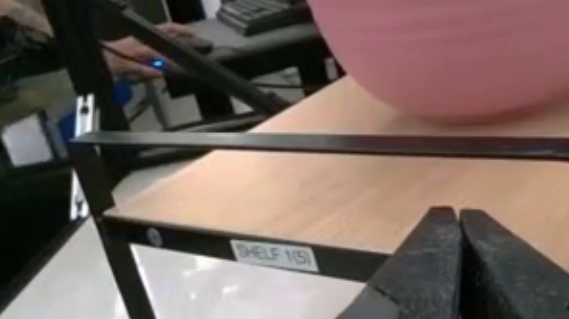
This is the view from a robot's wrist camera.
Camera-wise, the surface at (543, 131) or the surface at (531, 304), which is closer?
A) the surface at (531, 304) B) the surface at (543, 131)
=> A
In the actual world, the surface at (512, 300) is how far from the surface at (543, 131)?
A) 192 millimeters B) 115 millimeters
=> A
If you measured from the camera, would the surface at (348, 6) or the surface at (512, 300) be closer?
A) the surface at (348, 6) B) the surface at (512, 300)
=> B
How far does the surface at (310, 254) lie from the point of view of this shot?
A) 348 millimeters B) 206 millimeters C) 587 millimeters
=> B
